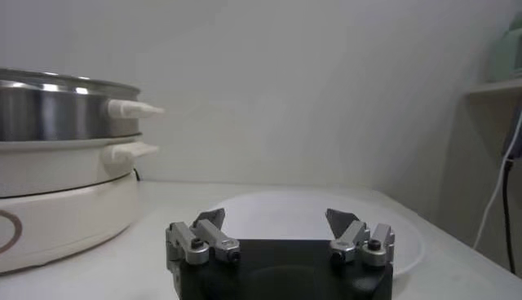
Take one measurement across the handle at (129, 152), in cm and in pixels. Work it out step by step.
Actual size ≈ 8.2 cm
Endpoints: (102, 156), (157, 148)
Size in pixels = √((157 - 102)² + (156 - 148)²) = 56 px
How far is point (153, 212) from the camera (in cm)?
50.8
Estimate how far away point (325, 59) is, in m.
0.704
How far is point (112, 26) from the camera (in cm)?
67.1
